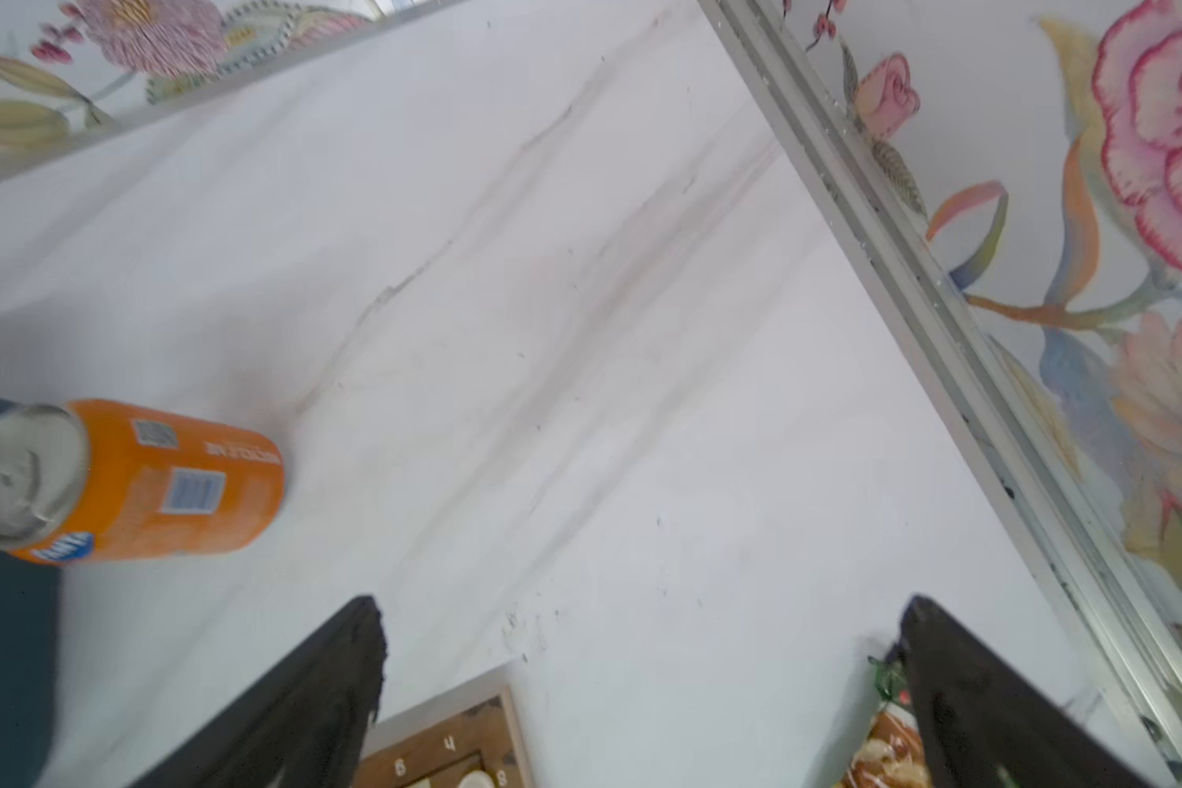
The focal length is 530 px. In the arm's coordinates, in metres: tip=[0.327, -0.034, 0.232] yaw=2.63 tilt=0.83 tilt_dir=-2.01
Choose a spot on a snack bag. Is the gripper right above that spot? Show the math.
Snack bag: at (877, 771)
Spot straight below the gripper: (664, 570)
Offset right in the image ≈ 0.096 m
Offset up in the image ≈ -0.079 m
Image right, in the arm's axes = (cos(yaw), sin(yaw)) = (cos(2.63), sin(2.63)) = (-0.872, 0.490)
Image up, in the arm's axes = (-sin(yaw), cos(yaw)) = (-0.490, -0.872)
Move = offset right × image right + offset up × image up = 0.096 × (-0.872, 0.490) + (-0.079) × (-0.490, -0.872) = (-0.045, 0.116) m
Target = tip + move = (0.327, -0.034) + (-0.045, 0.116) = (0.282, 0.082) m
Distance to move = √((-0.045)² + 0.116²) = 0.124 m
Lined up (within 0.02 m)? 0.124 ≥ 0.02, so no
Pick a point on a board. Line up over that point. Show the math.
Board: at (447, 746)
Spot straight below the gripper: (664, 570)
Offset right in the image ≈ -0.106 m
Offset up in the image ≈ -0.073 m
Image right, in the arm's axes = (cos(yaw), sin(yaw)) = (cos(2.63), sin(2.63)) = (-0.872, 0.490)
Image up, in the arm's axes = (-sin(yaw), cos(yaw)) = (-0.490, -0.872)
Move = offset right × image right + offset up × image up = -0.106 × (-0.872, 0.490) + (-0.073) × (-0.490, -0.872) = (0.128, 0.012) m
Target = tip + move = (0.327, -0.034) + (0.128, 0.012) = (0.455, -0.022) m
Distance to move = √(0.128² + 0.012²) = 0.129 m
Lined up before the move (within 0.02 m)? 0.129 ≥ 0.02, so no
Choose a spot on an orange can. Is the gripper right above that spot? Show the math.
Orange can: at (120, 484)
Spot straight below the gripper: (664, 570)
Offset right in the image ≈ -0.219 m
Offset up in the image ≈ 0.035 m
Image right, in the arm's axes = (cos(yaw), sin(yaw)) = (cos(2.63), sin(2.63)) = (-0.872, 0.490)
Image up, in the arm's axes = (-sin(yaw), cos(yaw)) = (-0.490, -0.872)
Move = offset right × image right + offset up × image up = -0.219 × (-0.872, 0.490) + 0.035 × (-0.490, -0.872) = (0.174, -0.138) m
Target = tip + move = (0.327, -0.034) + (0.174, -0.138) = (0.501, -0.172) m
Distance to move = √(0.174² + (-0.138)²) = 0.222 m
Lined up (within 0.02 m)? 0.222 ≥ 0.02, so no
